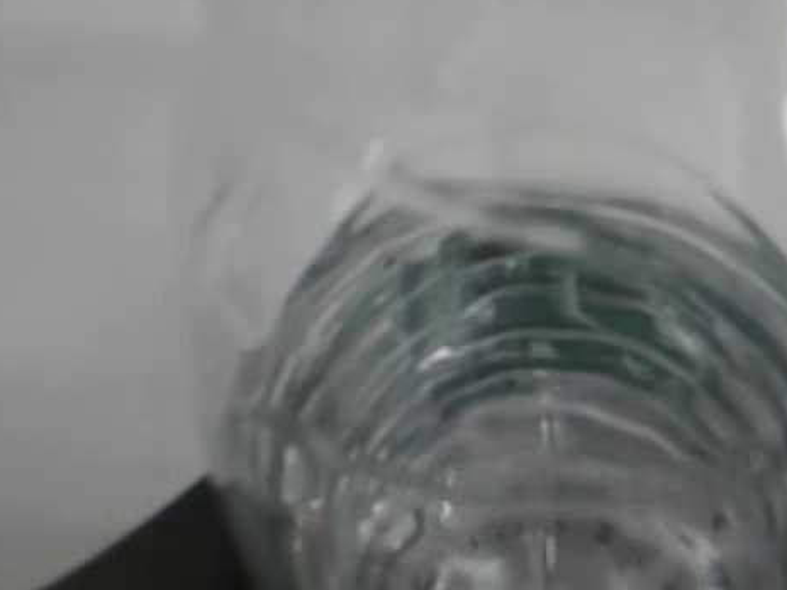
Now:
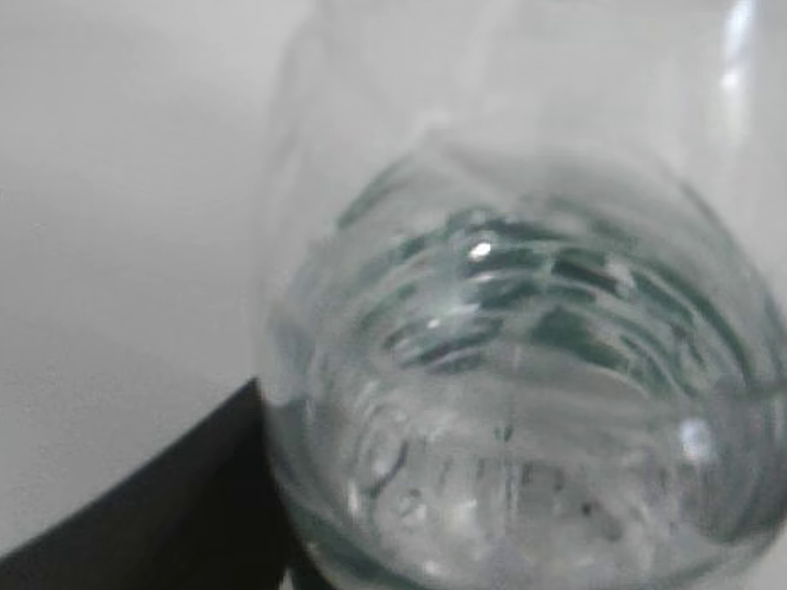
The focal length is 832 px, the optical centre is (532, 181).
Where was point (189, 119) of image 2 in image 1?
out of view
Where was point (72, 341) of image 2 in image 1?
out of view
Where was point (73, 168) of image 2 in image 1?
out of view
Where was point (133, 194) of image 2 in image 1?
out of view
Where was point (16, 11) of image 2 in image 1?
out of view
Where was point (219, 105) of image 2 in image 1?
out of view
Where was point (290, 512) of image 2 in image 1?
on the gripper
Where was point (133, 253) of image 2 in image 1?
out of view
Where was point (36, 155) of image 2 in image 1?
out of view
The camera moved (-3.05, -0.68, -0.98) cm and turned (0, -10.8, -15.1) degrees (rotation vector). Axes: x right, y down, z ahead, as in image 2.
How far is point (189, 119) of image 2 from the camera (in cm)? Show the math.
Same point in image 1: out of view, so can't triangulate
Depth by eye ~ 27.0 cm
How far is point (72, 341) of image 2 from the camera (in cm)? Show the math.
Same point in image 1: out of view, so can't triangulate
Depth by eye ~ 20.2 cm
